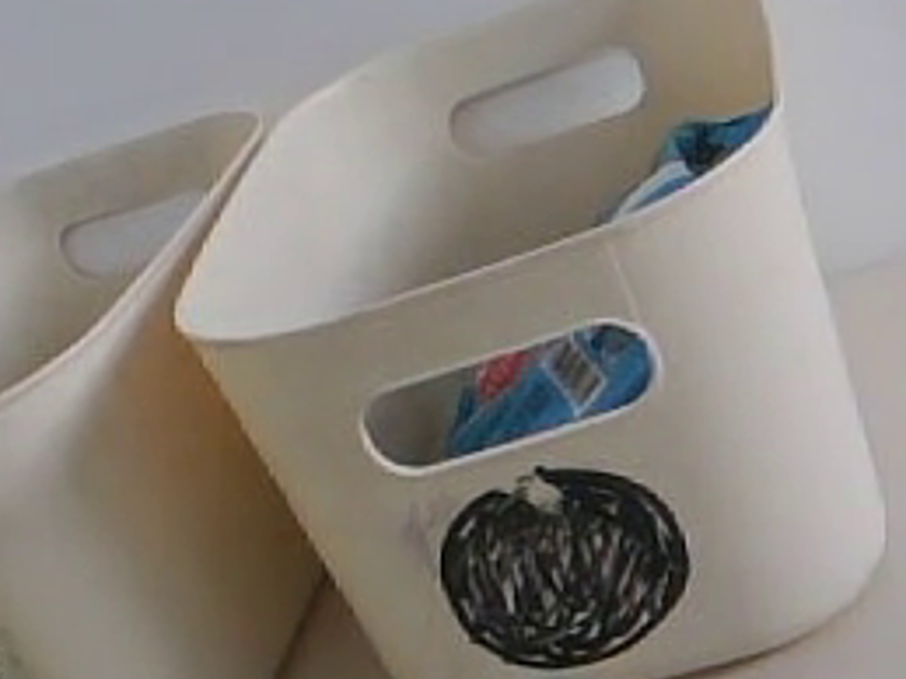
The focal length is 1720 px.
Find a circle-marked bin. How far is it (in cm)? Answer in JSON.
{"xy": [411, 239], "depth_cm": 66.0}
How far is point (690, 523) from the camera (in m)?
0.461
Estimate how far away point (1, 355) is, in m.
0.708
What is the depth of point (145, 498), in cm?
51.2
